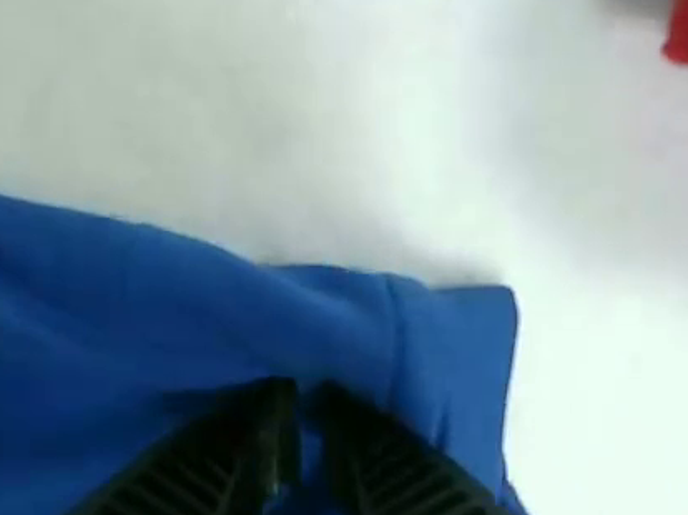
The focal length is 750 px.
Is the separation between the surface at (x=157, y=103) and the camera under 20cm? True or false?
True
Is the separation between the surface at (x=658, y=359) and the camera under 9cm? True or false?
False
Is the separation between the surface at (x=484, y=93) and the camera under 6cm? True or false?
False
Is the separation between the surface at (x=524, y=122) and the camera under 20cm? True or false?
True
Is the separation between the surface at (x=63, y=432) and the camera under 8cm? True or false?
False
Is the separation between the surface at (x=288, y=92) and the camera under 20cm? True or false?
True
